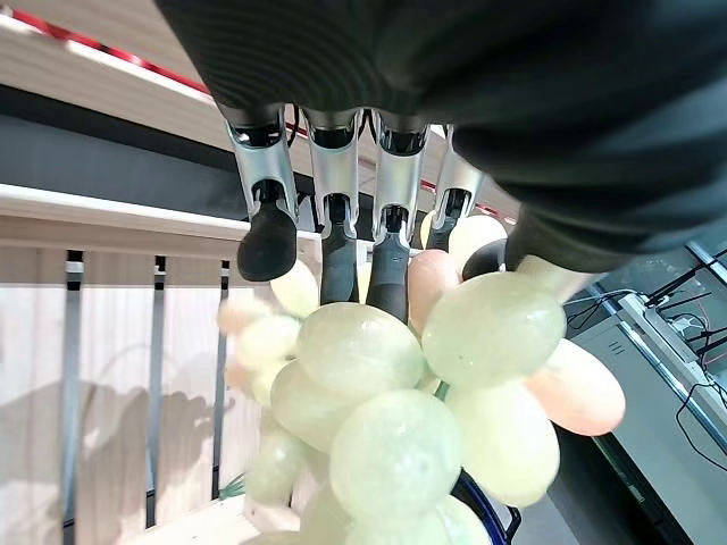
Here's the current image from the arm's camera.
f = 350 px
1. Tell me the distance from the viewpoint to point (x=329, y=178). [mm] No need to be exact. Reply in plain English.
133 millimeters, roughly.
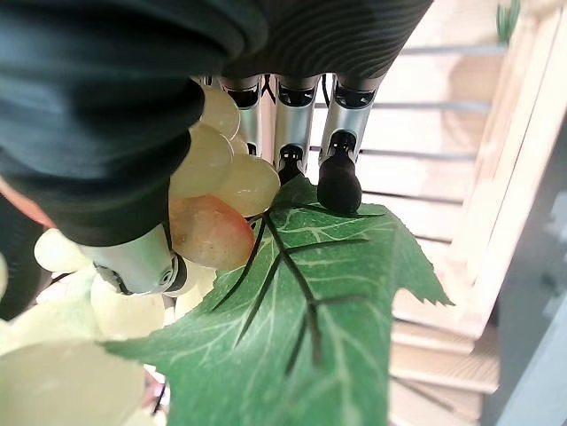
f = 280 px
2. Tell me the distance from the viewpoint to point (x=119, y=33). [mm] No need to be exact. Reply in plain English.
42 millimeters, roughly.
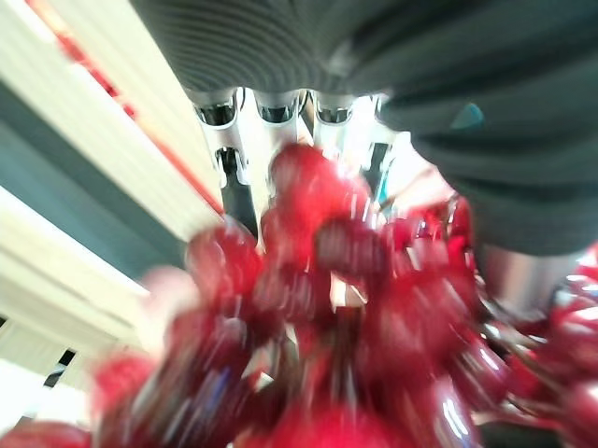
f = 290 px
3. Tell me the distance from the viewpoint to point (x=478, y=296). [mm] No need to be exact. Reply in plain English.
82 millimeters, roughly.
